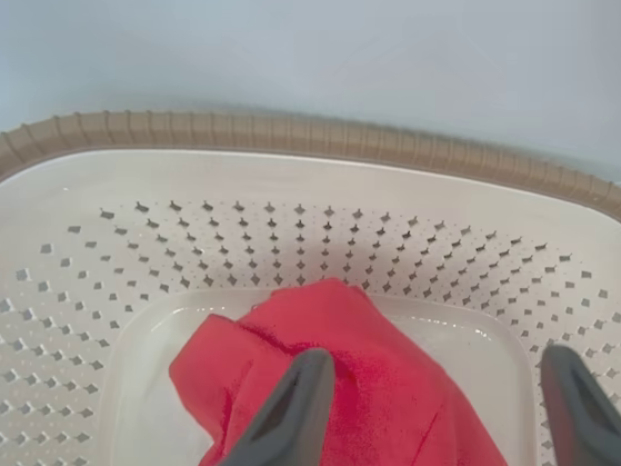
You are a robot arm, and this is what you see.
> Which of these is closer to the viewer: pixel <507, 417> or pixel <31, 1>?
Pixel <31, 1>.
> Which has the lower depth value, pixel <519, 25> or pixel <580, 315>?
Pixel <519, 25>.
> Depth order question: does pixel <282, 80> come after pixel <261, 15> going away from the camera?
Yes.
> What depth would a depth sensor at the camera report for pixel <409, 16>? No need to be exact.
About 17 cm.
